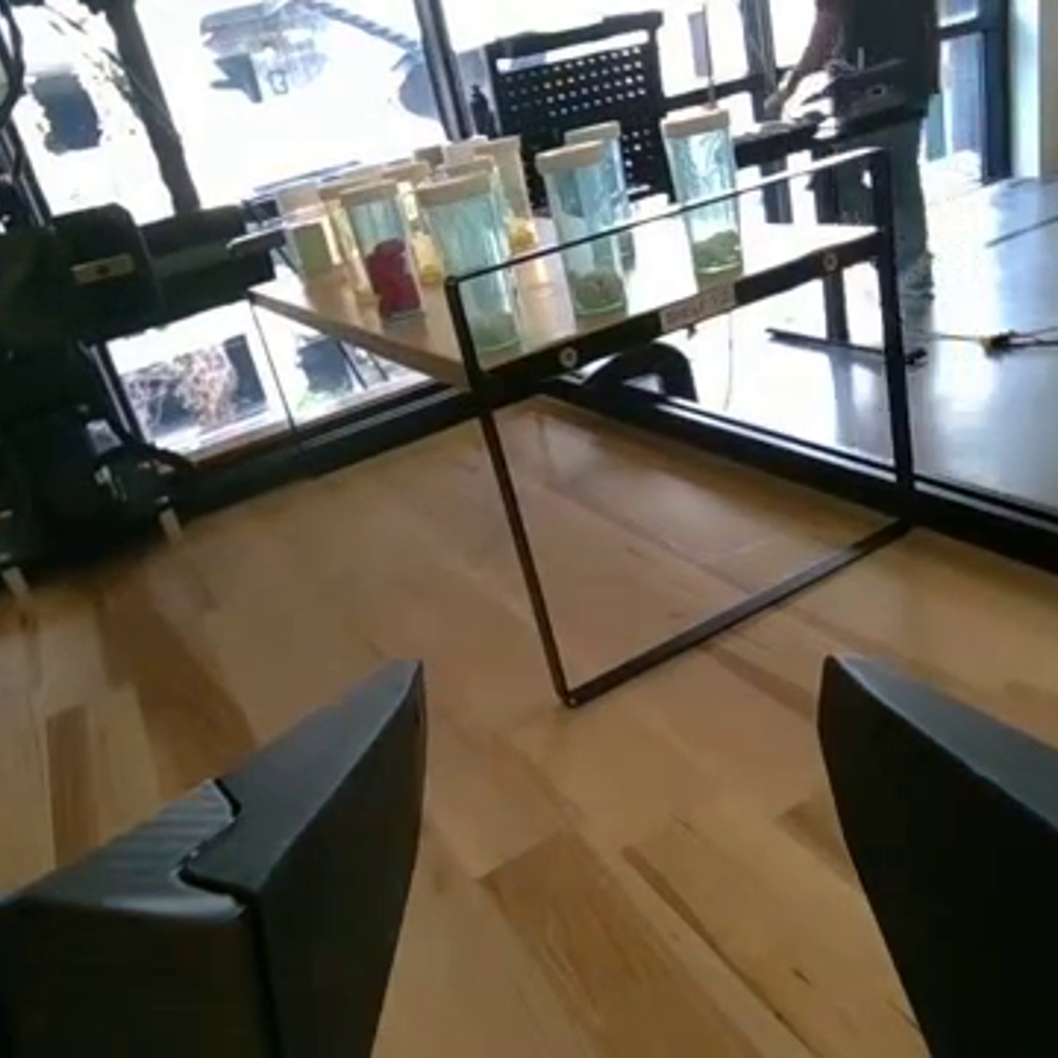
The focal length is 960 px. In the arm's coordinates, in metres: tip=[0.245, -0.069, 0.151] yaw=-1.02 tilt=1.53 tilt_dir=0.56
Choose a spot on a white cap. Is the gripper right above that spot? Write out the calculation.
White cap: pixel (709, 119)
Where the gripper would land: below the image
Error right in the image ≈ 0.063 m
Error up in the image ≈ 0.311 m
Image right, in the arm's axes = (cos(yaw), sin(yaw)) = (cos(-1.02), sin(-1.02)) = (0.523, -0.852)
Image up, in the arm's axes = (-sin(yaw), cos(yaw)) = (0.852, 0.523)
Move = error right · image right + error up · image up = 0.063 · (0.523, -0.852) + 0.311 · (0.852, 0.523) = (0.298, 0.109) m
New position = tip + move = (0.245, -0.069) + (0.298, 0.109) = (0.543, 0.040) m
Distance to move = √(0.298² + 0.109²) = 0.317 m
Lined up (within 0.02 m)? 0.317 ≥ 0.02, so no
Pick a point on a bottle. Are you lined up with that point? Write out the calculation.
Bottle: pixel (571, 166)
Where the gripper would land: below the image
Error right in the image ≈ 0.006 m
Error up in the image ≈ 0.305 m
Image right, in the arm's axes = (cos(yaw), sin(yaw)) = (cos(-1.02), sin(-1.02)) = (0.523, -0.852)
Image up, in the arm's axes = (-sin(yaw), cos(yaw)) = (0.852, 0.523)
Move = error right · image right + error up · image up = 0.006 · (0.523, -0.852) + 0.305 · (0.852, 0.523) = (0.263, 0.154) m
New position = tip + move = (0.245, -0.069) + (0.263, 0.154) = (0.508, 0.085) m
Distance to move = √(0.263² + 0.154²) = 0.305 m
Lined up (within 0.02 m)? 0.305 ≥ 0.02, so no
